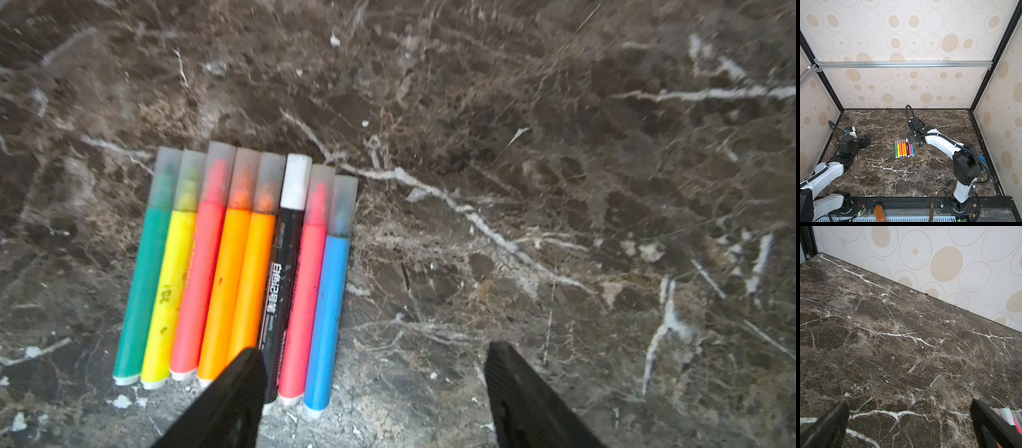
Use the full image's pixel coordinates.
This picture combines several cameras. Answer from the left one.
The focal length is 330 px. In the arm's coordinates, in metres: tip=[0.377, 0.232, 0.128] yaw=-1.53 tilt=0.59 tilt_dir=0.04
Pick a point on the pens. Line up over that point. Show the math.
Pens: pixel (234, 270)
Where the gripper would land: (377, 286)
Gap right in the picture ≈ -0.089 m
Gap up in the picture ≈ 0.011 m
Picture right, in the arm's axes = (cos(yaw), sin(yaw)) = (cos(-1.53), sin(-1.53)) = (0.041, -0.999)
Picture up, in the arm's axes = (-sin(yaw), cos(yaw)) = (0.999, 0.041)
Move = gap right * picture right + gap up * picture up = -0.089 * (0.041, -0.999) + 0.011 * (0.999, 0.041) = (0.007, 0.089) m
Target = tip + move = (0.377, 0.232) + (0.007, 0.089) = (0.384, 0.321) m
Distance to move = sqrt(0.007^2 + 0.089^2) = 0.089 m
Lined up to begin with (within 0.02 m)? 0.089 >= 0.02, so no
